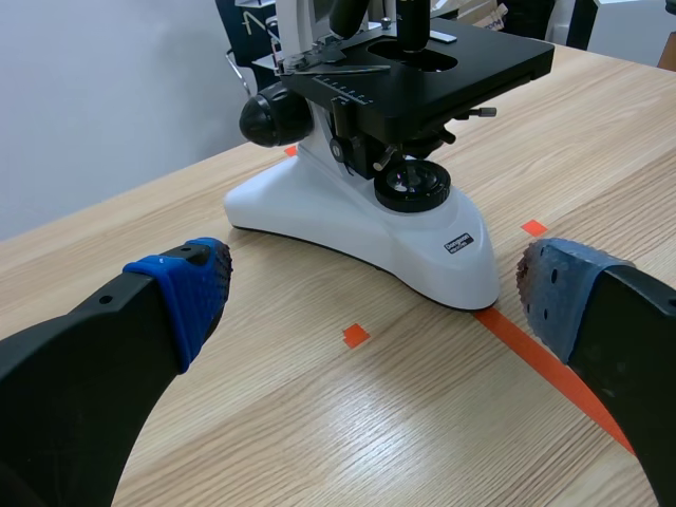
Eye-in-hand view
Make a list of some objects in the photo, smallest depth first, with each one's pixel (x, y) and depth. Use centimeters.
white and black microscope: [365, 109]; 24.5 cm
orange tape: [560, 376]; 30.4 cm
orange tape: [355, 335]; 35.2 cm
orange tape: [532, 227]; 41.9 cm

